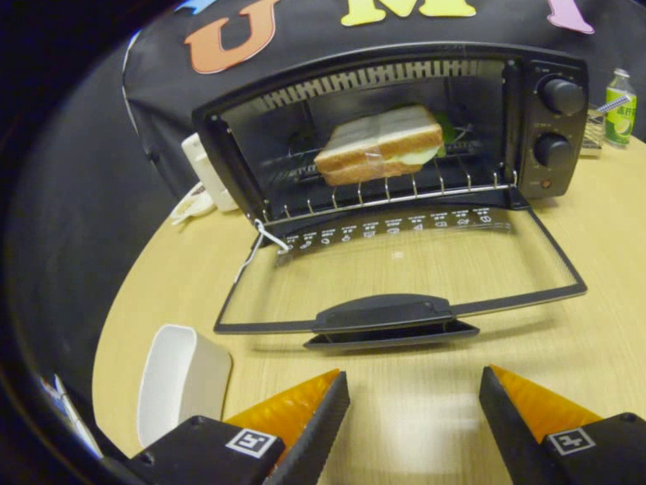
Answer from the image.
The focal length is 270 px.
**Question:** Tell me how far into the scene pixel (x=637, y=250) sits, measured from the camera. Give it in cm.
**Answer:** Approx. 12.1 centimetres.

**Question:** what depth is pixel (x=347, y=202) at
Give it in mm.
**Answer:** Approx. 260 millimetres.

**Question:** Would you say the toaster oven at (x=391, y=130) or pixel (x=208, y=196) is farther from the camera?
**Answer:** Pixel (x=208, y=196).

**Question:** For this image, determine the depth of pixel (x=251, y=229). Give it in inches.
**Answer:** Approx. 14.6 inches.

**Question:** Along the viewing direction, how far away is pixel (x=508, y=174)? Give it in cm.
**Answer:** Approx. 19.8 centimetres.

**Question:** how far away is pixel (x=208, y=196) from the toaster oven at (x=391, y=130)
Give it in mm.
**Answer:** Approx. 406 millimetres.

